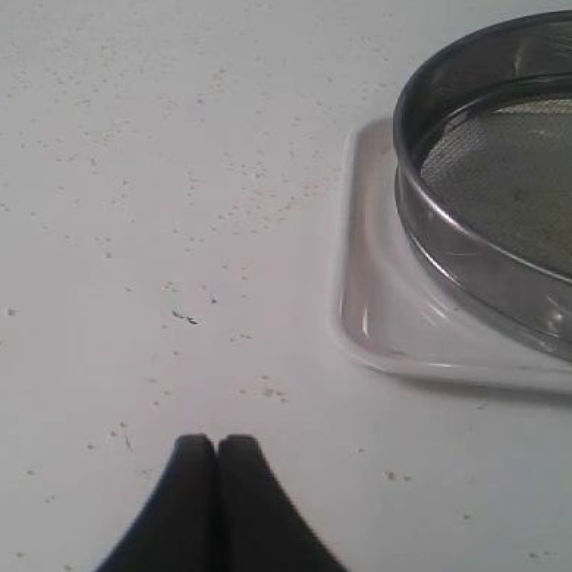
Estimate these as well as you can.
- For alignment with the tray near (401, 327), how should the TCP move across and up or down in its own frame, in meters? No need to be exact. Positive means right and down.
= (0.08, 0.05)
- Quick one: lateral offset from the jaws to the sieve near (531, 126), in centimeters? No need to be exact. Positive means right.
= 18
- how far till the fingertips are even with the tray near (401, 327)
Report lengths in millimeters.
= 188
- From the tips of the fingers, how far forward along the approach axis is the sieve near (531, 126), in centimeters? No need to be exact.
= 31
